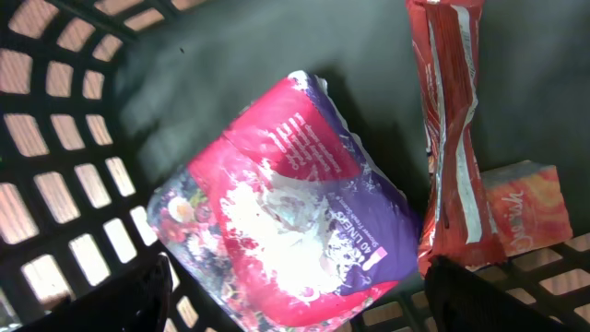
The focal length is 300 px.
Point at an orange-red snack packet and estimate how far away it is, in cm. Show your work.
Pixel: (529, 211)
Opposite edges: (516, 163), (539, 247)
Apparent size = √((539 - 516)² + (247 - 163)²) = 87 px
Physical size ≈ 5.6 cm
Distance from the camera = focal length × physical size / apparent size = 300 × 5.6 / 87 = 19.3 cm
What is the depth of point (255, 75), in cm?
20.6
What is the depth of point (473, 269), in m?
0.200
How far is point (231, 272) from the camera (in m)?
0.181
